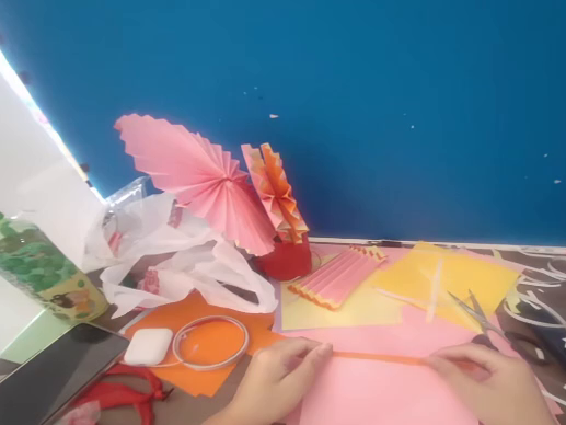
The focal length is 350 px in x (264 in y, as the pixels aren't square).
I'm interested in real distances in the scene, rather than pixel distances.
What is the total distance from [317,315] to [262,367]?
0.15 meters

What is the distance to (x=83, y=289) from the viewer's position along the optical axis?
40.7 centimetres

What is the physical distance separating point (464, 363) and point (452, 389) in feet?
0.11

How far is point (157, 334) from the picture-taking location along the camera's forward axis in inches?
15.25

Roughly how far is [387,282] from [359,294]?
0.05 meters

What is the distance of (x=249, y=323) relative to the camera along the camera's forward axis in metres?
0.40

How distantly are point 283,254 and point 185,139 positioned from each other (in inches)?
8.28

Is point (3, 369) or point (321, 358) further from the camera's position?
point (3, 369)

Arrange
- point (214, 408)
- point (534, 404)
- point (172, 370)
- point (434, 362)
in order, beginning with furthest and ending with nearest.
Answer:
point (172, 370) → point (214, 408) → point (434, 362) → point (534, 404)

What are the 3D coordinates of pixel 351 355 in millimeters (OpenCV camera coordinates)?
(62, 171, 287)

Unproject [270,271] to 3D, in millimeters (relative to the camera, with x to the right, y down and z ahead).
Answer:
(-17, 110, 473)

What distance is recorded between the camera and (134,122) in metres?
0.34

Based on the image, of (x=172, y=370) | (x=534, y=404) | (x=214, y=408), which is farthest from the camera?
(x=172, y=370)

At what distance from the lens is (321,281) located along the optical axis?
17.93 inches

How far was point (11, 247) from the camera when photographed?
0.34 m

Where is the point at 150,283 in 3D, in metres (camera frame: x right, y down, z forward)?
(-0.162, 0.117, 0.423)

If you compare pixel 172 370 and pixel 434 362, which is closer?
pixel 434 362

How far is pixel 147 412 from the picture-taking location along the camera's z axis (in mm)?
302

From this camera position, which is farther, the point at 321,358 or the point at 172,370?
the point at 172,370

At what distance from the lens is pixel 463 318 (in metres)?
0.38

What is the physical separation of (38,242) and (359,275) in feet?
1.22

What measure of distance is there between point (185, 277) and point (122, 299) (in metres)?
0.07

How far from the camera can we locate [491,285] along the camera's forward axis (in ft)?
1.42
